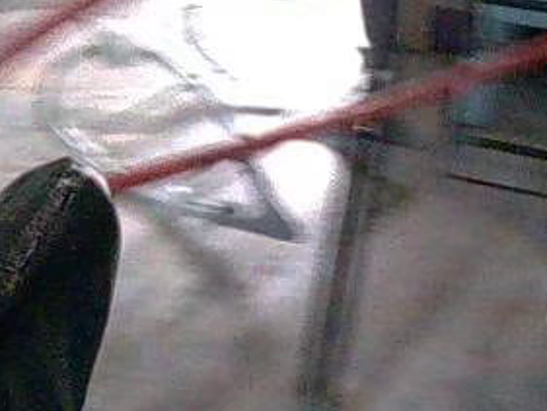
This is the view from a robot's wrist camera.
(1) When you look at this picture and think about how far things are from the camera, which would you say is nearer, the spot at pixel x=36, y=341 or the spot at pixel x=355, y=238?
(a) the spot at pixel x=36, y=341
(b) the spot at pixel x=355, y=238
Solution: (a)
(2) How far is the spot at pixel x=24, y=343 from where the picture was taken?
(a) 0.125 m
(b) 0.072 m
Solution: (b)
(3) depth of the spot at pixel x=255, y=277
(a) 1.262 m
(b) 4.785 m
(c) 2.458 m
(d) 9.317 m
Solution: (a)
